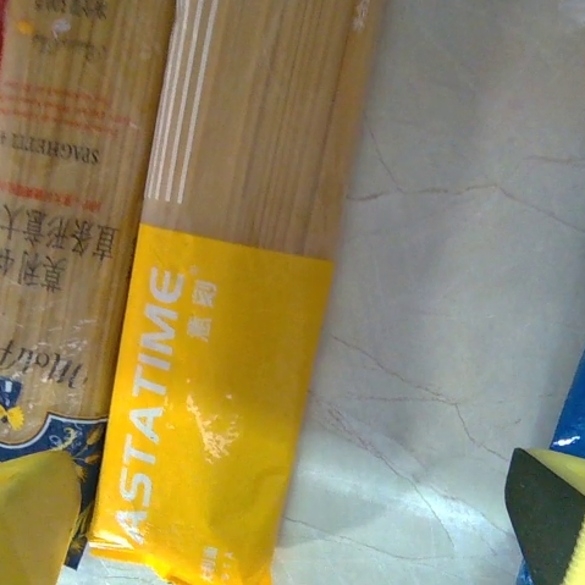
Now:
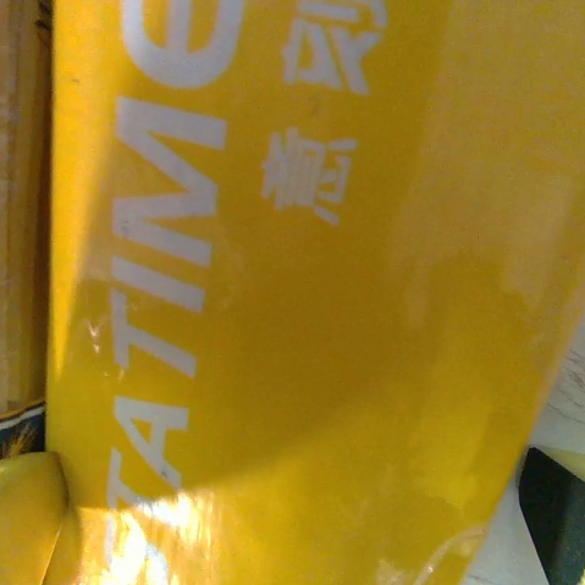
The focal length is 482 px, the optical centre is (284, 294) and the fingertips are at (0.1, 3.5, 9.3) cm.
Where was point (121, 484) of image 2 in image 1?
[131, 449]
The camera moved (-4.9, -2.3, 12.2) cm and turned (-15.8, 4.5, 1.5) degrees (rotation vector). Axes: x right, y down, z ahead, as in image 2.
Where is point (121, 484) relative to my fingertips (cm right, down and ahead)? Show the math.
In image 1: (131, 449)
Lens distortion: small
Without the rotation = (131, 449) rotated by (15.8, -4.5, -1.5) degrees = (99, 318)
Disparity in y = 318 − 484 = -166 px
Pixels from centre = 318 − 294 = 24 px
Depth = (focal length × move down − pixels from centre × move ahead) ÷ disparity = (482 × (-2.3) − 24 × 12.2) ÷ (-166) = (-1108.6 − 292.8) ÷ (-166) = -1401.4 ÷ (-166) = 8.4 cm
Right of the camera = (x − centre x) × depth ÷ focal length = (121 − 284) × 8.4 ÷ 482 = -2.8 cm
Down from the camera = (y − centre y) × depth ÷ focal length = (484 − 294) × 8.4 ÷ 482 = 3.3 cm
Offset = (right, down, depth) − fingertips = (-2.8, 3.3, 8.4) − (0.1, 3.5, 9.3) = (-2.9, -0.2, -0.9) cm
Is that point where the fingertips would close? maybe
